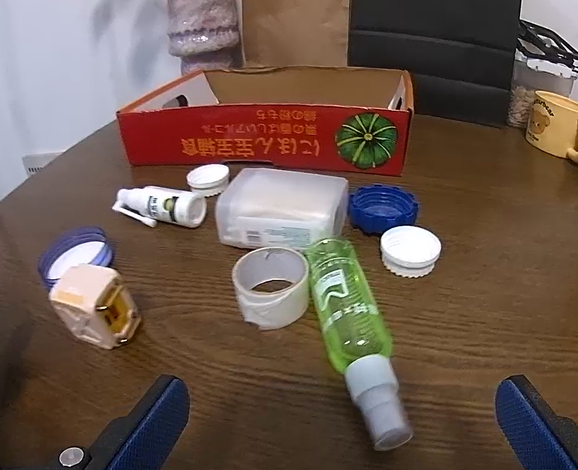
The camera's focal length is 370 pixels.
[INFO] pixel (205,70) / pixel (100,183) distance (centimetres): 27.0
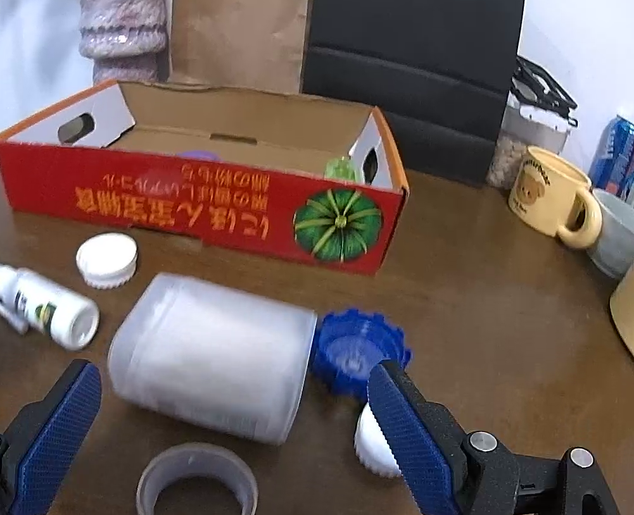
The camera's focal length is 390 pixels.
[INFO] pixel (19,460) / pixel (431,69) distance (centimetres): 48.3
